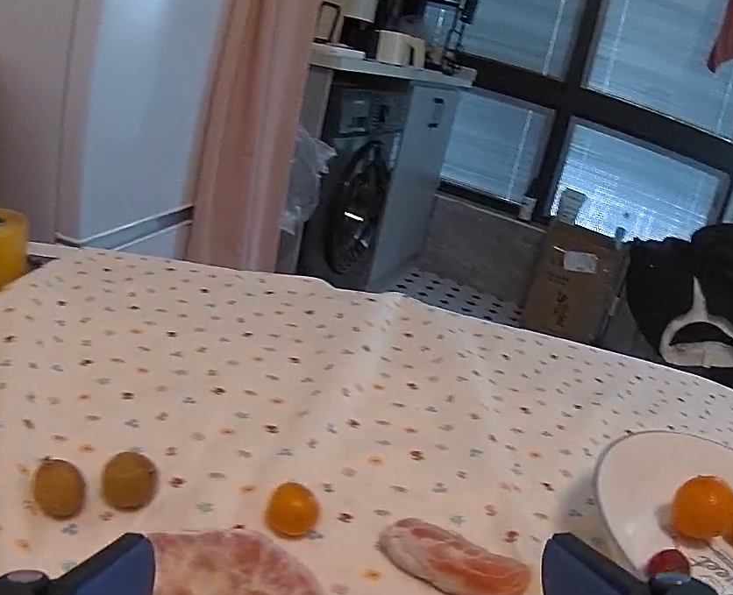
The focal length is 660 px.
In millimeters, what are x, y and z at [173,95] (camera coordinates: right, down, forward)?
(-330, -357, 1065)

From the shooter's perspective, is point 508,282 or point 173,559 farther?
point 508,282

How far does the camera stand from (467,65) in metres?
2.776

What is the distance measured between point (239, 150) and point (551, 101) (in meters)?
1.875

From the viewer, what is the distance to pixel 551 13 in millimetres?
2607

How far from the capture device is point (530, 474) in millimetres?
377

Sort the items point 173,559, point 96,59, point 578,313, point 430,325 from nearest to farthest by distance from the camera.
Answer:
point 173,559
point 430,325
point 96,59
point 578,313

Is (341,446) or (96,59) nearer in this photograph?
(341,446)

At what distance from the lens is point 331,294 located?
1.823ft

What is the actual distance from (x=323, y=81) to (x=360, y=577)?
4.853 feet

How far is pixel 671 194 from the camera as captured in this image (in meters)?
2.625

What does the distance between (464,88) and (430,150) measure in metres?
0.366

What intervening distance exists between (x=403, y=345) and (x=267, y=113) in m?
0.874

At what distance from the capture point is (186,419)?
1.157ft

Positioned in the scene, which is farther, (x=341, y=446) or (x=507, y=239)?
(x=507, y=239)

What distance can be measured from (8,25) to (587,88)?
2.345 meters

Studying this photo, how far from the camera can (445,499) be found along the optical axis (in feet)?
1.104

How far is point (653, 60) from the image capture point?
2.478 meters

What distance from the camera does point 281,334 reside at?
479 mm

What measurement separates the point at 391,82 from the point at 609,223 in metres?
1.314

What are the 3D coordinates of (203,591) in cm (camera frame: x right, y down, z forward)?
(-6.4, 11.3, 23.1)

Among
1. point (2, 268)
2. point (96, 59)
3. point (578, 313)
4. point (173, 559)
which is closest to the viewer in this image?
point (173, 559)

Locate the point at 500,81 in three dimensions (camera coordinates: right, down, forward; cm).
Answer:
(58.7, -97.0, 274.9)
